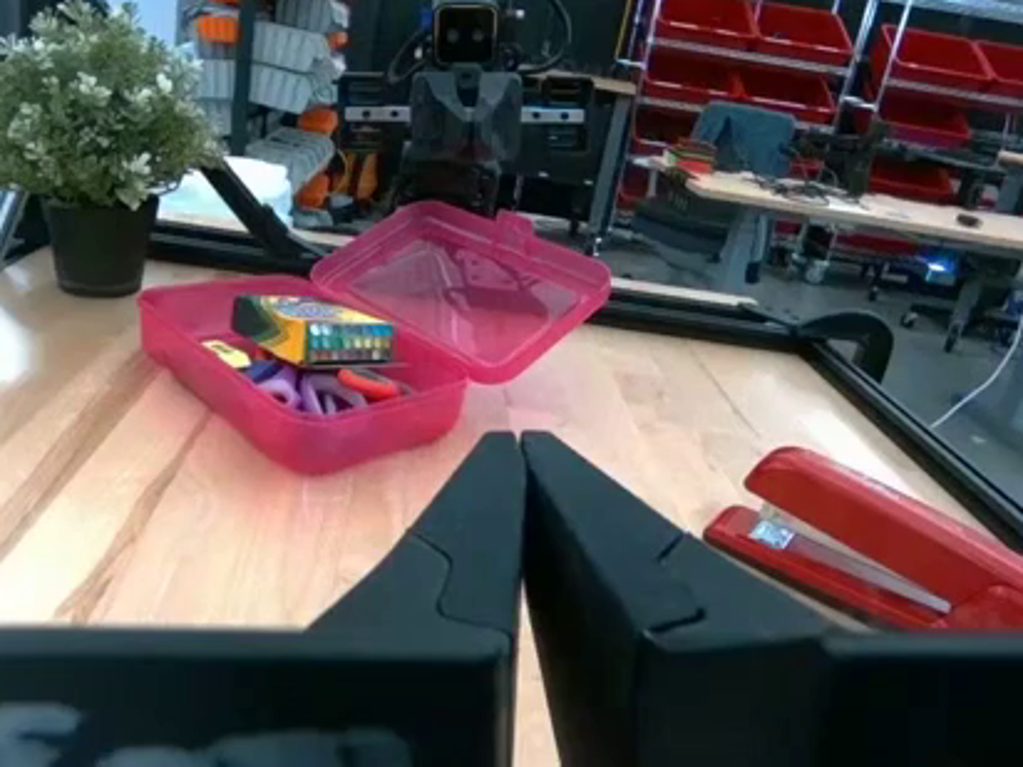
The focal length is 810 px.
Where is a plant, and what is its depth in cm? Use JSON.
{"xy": [80, 122], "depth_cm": 55.2}
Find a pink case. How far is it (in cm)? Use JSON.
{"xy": [485, 291], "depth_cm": 61.5}
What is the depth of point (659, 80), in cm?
384.6
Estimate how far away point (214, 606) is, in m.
0.33
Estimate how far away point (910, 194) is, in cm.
363.0
